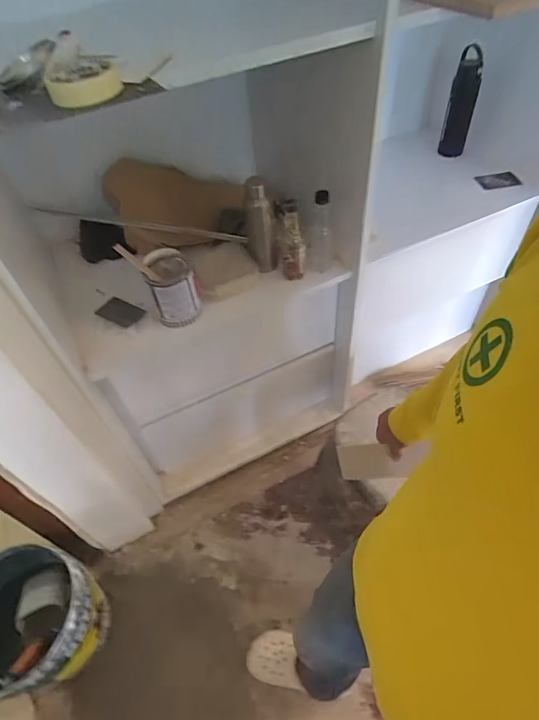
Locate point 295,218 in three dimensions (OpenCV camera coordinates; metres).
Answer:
(0.058, -0.315, 0.945)

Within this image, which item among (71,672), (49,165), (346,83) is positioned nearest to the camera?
(346,83)

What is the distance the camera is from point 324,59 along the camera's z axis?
2.274 ft

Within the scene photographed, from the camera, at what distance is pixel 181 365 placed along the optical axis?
1137mm

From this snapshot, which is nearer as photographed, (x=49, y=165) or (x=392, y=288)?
(x=49, y=165)

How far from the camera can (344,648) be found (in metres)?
0.720

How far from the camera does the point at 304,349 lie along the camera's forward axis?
1328mm

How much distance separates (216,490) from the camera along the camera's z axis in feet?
4.920

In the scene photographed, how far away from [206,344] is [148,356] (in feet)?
0.501

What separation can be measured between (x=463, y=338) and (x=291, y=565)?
1.122 metres

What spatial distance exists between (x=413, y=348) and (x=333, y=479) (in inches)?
25.51

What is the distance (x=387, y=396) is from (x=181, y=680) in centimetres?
93.0

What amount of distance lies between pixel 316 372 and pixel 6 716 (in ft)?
4.201

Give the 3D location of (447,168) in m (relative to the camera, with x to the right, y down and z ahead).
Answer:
(0.595, -0.639, 1.413)

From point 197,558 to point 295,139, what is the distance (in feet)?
4.024

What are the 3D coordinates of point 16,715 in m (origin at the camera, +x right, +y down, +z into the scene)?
(-0.668, 0.939, 1.116)

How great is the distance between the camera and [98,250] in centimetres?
125.4

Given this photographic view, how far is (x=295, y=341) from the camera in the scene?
50.28 inches

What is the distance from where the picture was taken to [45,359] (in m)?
0.808

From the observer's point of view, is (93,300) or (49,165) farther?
(93,300)

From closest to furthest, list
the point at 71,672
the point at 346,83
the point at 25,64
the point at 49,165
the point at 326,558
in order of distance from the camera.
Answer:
the point at 25,64 → the point at 346,83 → the point at 49,165 → the point at 71,672 → the point at 326,558

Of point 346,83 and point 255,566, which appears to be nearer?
point 346,83

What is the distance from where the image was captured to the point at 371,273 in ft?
3.913
